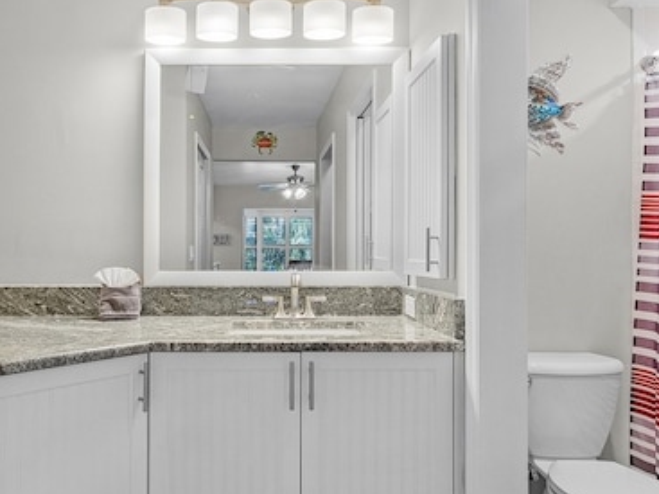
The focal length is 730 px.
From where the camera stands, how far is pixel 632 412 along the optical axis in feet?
8.80

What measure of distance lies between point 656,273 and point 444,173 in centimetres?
93

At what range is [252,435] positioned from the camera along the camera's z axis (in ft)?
6.72

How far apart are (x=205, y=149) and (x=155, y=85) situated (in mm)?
308

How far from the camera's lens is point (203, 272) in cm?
278

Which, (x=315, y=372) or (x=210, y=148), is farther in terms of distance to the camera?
(x=210, y=148)

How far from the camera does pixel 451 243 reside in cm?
219

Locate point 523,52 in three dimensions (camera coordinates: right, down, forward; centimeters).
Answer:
(51, -51, 199)

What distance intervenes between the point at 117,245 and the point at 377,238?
1.00 metres

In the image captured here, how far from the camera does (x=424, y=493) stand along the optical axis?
82.0 inches

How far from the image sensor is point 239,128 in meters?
2.86

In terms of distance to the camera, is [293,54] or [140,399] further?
[293,54]

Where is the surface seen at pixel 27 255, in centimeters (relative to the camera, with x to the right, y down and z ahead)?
(-116, 3, 272)

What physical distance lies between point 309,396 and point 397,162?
1.09 meters

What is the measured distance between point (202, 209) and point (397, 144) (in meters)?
0.78

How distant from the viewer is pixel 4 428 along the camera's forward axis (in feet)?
5.52

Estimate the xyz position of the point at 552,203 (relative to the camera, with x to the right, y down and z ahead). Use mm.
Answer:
(804, -155, 2741)

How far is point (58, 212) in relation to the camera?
8.97 feet

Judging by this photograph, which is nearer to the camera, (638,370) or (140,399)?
(140,399)

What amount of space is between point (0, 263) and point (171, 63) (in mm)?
1004

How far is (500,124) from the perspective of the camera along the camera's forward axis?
1987 mm
